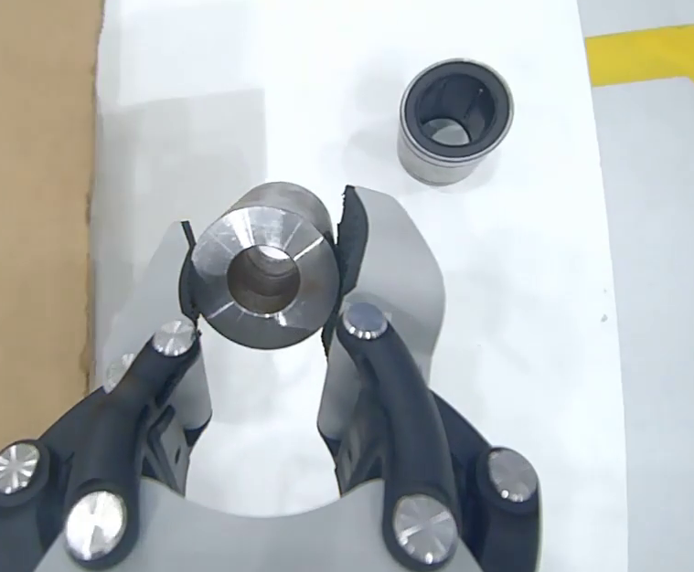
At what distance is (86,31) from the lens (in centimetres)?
13.1

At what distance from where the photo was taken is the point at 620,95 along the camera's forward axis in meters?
0.809

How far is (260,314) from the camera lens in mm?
104

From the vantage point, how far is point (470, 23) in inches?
10.44

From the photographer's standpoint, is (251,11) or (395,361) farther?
(251,11)

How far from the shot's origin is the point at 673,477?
82.1 cm

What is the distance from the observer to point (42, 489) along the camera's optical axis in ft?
0.219

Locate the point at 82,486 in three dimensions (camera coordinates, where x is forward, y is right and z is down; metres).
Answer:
(0.061, -0.039, 0.030)

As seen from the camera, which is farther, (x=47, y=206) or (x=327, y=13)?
(x=327, y=13)

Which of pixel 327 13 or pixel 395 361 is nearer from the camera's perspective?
pixel 395 361

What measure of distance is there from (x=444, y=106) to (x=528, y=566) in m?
0.225

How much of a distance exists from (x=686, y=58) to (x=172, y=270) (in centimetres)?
104.0

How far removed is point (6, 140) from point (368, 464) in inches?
6.35

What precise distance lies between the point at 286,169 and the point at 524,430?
0.217 metres

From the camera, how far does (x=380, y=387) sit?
0.267 feet

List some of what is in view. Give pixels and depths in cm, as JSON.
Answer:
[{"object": "black liner", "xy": [457, 121], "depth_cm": 26.1}, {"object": "plain steel cylinder", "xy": [268, 301], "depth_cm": 10.6}]

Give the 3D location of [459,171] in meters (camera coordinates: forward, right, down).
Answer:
(0.231, 0.058, -0.060)

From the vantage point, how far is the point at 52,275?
0.444 ft
